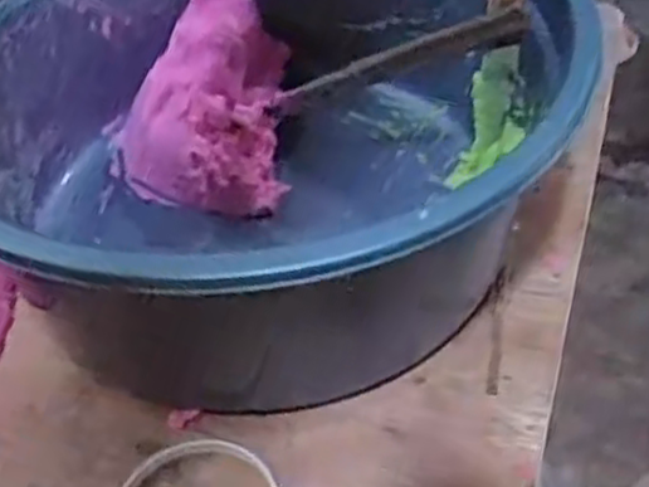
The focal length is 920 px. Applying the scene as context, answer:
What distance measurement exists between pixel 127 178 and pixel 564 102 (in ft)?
1.146

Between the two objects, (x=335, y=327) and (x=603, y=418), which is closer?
(x=335, y=327)

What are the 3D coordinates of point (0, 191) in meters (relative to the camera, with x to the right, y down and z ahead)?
(-0.218, -0.035, 0.636)

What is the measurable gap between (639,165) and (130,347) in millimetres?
1580

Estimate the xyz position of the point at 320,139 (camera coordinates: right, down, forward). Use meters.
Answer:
(-0.003, -0.082, 0.727)

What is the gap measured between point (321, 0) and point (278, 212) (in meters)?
0.179

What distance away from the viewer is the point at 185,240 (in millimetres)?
671

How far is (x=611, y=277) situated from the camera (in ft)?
5.733

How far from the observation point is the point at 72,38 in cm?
68.9

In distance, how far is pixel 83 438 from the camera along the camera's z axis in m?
0.556

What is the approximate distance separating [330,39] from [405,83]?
0.247 feet

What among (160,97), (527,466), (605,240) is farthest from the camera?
(605,240)

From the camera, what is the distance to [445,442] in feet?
1.768

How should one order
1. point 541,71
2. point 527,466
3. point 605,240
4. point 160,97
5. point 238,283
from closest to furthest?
point 238,283, point 527,466, point 541,71, point 160,97, point 605,240

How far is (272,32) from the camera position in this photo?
75.1cm

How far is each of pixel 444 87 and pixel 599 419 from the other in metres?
1.018

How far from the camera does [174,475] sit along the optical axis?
0.535m

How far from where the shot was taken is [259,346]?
22.72 inches

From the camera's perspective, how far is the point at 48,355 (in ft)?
2.005

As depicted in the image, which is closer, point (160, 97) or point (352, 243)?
point (352, 243)

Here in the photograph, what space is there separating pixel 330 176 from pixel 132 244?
153 mm

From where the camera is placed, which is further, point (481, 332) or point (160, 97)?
point (160, 97)

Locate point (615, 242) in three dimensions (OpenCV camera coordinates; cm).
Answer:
(57.1, -0.2, 179.2)
